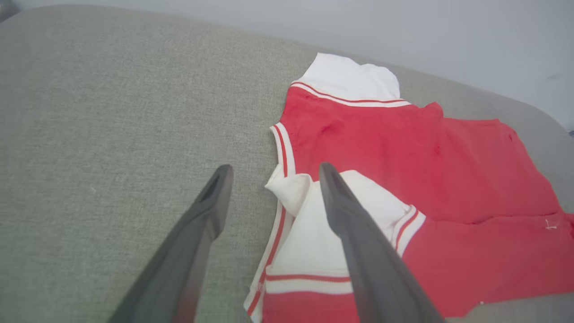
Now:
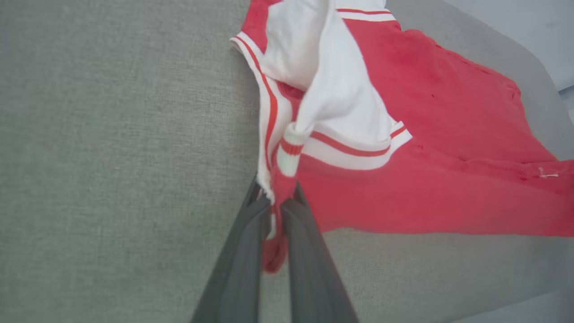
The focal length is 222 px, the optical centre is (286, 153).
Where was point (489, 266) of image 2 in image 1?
out of view
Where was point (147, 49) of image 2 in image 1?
[174, 224]
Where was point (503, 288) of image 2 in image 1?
out of view
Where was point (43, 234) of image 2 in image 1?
out of view
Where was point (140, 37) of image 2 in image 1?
[166, 211]
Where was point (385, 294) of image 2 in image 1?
out of view
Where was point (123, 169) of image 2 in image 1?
out of view
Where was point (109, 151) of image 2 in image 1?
out of view
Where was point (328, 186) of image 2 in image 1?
out of view
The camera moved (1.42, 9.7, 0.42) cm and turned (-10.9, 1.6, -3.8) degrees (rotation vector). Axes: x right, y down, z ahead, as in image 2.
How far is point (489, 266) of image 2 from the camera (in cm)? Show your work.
Match in image 1: out of view, so can't triangulate
Estimated depth ≈ 24.2 cm
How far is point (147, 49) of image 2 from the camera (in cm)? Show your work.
Match in image 1: (174, 224)
Lens distortion: small
Corrected for the turn = (174, 224) rotated by (10.9, -1.6, 3.8) degrees = (168, 173)
Parallax in y = 173 − 49 = 124 px
Pixels from centre = 173 − 153 = 20 px
Depth = (focal length × move down − pixels from centre × move ahead) / parallax = (222 × 9.7 − 20 × 0.42) / 124 = (2153.4 − 8.4) / 124 = 2145 / 124 = 17.3 cm
